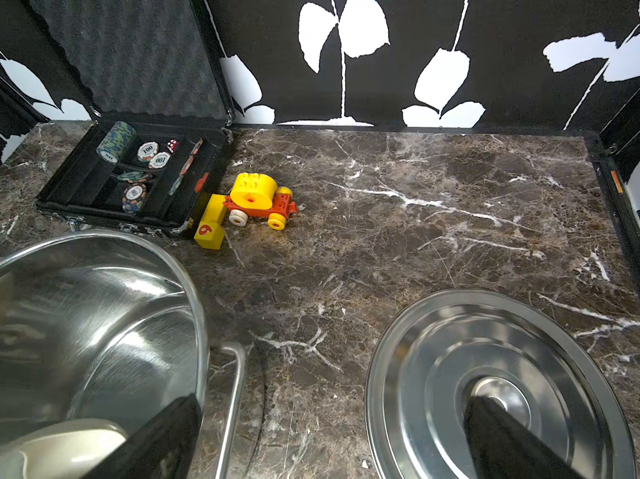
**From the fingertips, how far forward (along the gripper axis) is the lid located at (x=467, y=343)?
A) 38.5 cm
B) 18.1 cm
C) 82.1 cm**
B

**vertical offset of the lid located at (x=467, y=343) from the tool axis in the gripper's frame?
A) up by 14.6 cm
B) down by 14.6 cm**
B

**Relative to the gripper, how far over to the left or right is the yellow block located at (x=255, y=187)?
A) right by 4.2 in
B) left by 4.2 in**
B

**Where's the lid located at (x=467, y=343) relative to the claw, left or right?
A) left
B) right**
B

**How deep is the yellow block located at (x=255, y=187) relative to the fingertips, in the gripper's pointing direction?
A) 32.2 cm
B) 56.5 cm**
A

